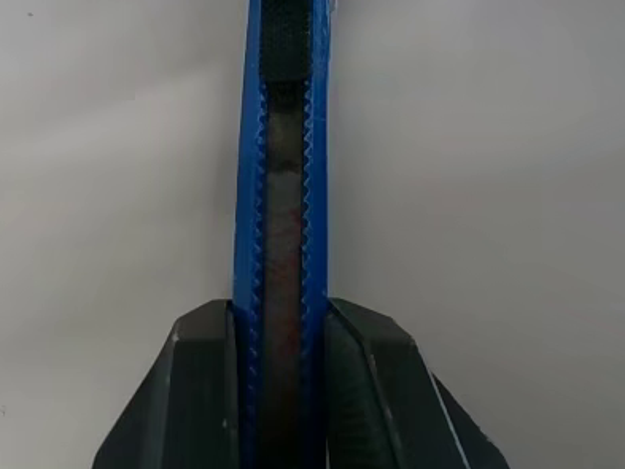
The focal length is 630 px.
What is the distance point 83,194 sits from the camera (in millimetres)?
113

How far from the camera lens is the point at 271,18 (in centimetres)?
11.0

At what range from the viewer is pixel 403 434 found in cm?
6.4

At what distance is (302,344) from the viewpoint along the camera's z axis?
0.292 feet

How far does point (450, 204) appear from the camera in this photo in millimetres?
110

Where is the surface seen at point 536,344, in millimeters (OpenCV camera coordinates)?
(34, 17, 99)

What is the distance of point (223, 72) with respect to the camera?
0.122 m

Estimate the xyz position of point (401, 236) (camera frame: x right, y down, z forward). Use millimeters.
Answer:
(15, 0, 110)

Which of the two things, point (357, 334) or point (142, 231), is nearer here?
point (357, 334)

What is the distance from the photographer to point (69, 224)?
0.362 ft

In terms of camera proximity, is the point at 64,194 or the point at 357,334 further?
the point at 64,194

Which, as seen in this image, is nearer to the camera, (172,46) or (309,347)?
(309,347)

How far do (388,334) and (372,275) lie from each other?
3.1cm

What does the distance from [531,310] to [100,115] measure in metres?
0.085

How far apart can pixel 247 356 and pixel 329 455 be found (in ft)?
0.058

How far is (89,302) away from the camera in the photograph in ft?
0.345

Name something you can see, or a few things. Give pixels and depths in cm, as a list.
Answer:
- blue cutter (280, 215): 9.8 cm

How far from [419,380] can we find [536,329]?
3.7cm
